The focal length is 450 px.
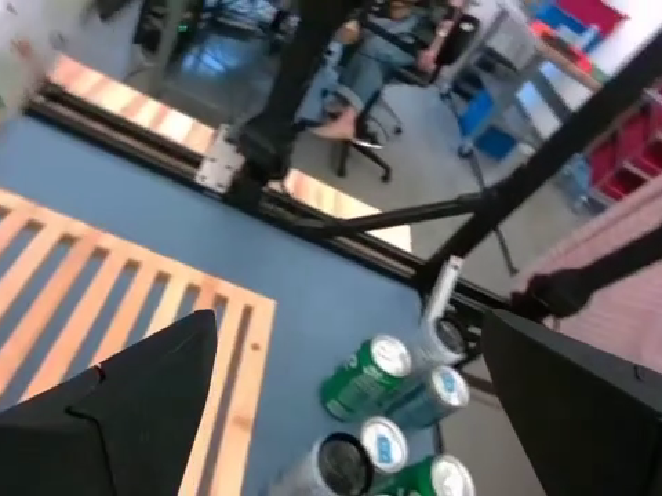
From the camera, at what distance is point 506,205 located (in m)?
0.720

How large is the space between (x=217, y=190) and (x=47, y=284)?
17.83 inches

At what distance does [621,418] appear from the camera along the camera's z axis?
0.067 meters

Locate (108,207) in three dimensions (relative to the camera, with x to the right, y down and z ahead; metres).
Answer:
(-0.320, -0.058, 0.624)

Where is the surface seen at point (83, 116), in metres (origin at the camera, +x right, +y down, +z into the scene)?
(-0.404, -0.215, 0.707)

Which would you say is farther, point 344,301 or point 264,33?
point 264,33

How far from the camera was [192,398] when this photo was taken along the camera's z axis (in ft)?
0.287

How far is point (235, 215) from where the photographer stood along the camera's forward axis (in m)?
0.757

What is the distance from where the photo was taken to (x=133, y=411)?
0.213 ft

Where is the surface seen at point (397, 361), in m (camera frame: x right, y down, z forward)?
(0.080, 0.136, 0.538)

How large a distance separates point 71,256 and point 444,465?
41.6cm

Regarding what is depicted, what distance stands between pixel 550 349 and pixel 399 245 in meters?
0.867

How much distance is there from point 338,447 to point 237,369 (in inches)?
4.37

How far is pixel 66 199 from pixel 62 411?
0.635 metres

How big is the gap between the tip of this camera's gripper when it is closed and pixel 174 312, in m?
0.291

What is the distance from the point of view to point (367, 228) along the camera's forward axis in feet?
2.607

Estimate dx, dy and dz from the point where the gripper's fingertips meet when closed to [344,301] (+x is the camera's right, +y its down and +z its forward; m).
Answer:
(0.017, 0.070, 0.649)

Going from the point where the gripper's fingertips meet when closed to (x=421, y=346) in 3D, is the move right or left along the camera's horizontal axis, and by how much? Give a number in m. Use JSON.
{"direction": "right", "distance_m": 0.110}

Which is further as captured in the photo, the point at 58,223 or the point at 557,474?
the point at 58,223

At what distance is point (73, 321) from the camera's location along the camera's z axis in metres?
0.314

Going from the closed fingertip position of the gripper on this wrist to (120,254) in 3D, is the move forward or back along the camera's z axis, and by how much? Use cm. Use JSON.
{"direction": "forward", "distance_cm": 26.6}

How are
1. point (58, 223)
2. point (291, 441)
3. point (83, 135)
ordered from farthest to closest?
1. point (83, 135)
2. point (291, 441)
3. point (58, 223)

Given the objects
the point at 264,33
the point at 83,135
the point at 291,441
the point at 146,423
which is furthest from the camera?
the point at 264,33

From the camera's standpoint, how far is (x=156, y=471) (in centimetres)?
7.3

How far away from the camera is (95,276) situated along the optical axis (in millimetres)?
350

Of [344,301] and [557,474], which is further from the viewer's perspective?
[344,301]

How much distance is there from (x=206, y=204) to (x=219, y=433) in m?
0.478
